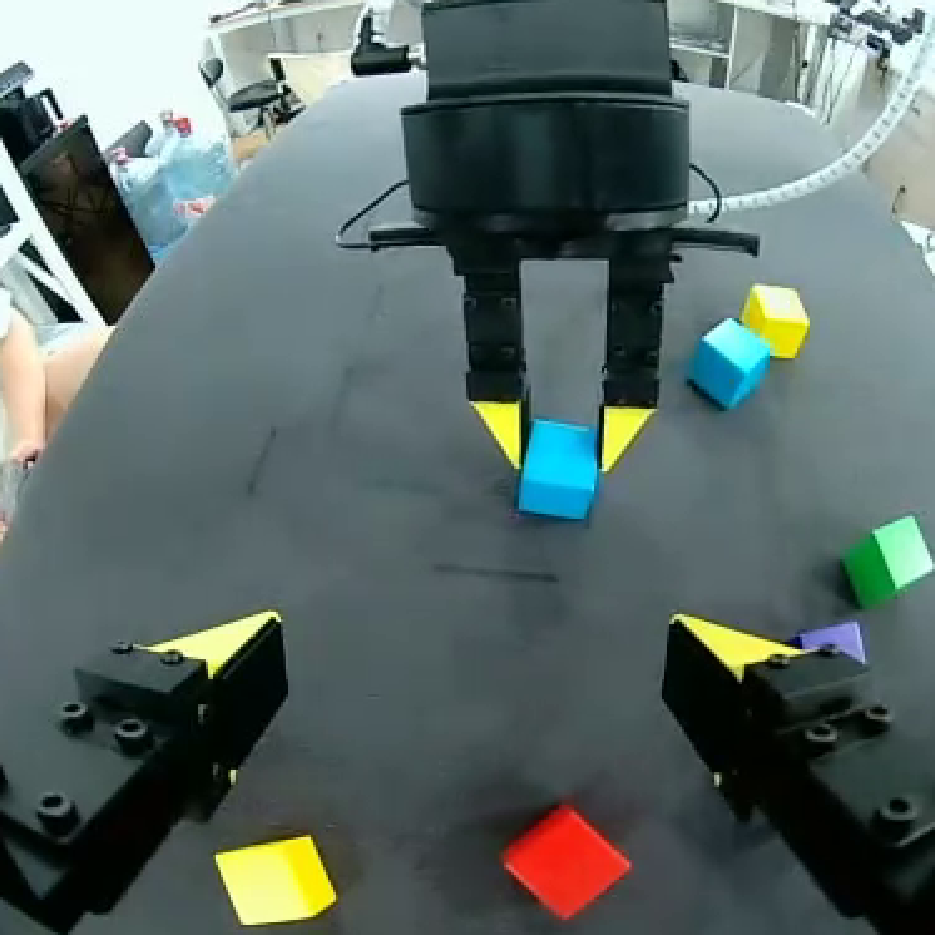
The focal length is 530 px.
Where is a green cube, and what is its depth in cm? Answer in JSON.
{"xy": [891, 557], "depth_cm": 17.2}
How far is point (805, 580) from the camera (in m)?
0.202
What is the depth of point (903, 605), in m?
0.185
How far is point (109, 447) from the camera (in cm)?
27.1
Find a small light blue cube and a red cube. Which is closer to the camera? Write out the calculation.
Small light blue cube: at (562, 457), depth: about 21.6 cm
Red cube: at (562, 858), depth: about 12.7 cm
Comparison: 12.7 < 21.6
Closer to the camera: red cube
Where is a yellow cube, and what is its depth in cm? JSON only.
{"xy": [775, 312], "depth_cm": 25.7}
